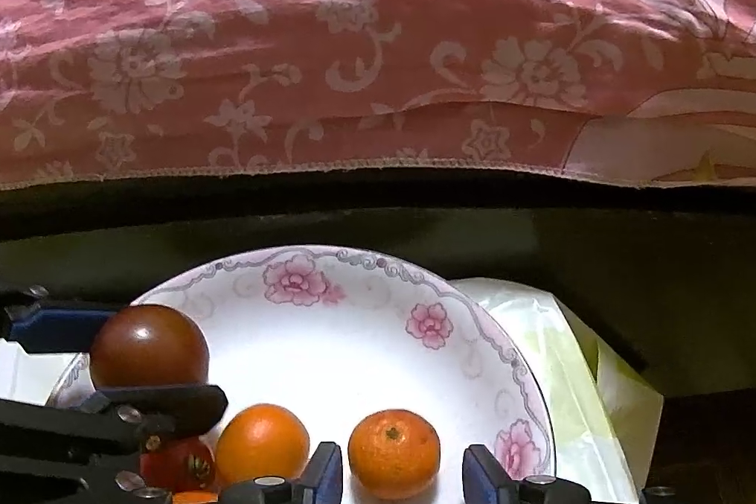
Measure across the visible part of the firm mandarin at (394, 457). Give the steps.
Real span ≈ 3.0 cm
Endpoints: (394, 409), (394, 501)
Apparent span = 501 - 409 = 92 px
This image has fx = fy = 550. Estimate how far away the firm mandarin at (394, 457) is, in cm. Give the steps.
Distance from the camera = focal length * real span / apparent span = 550 * 3.0 / 92 = 17.9 cm
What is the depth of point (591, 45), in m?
0.192
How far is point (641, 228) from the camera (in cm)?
24.0
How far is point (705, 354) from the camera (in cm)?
30.5
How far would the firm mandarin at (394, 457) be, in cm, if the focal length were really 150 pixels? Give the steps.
Distance from the camera = focal length * real span / apparent span = 150 * 3.0 / 92 = 4.9 cm
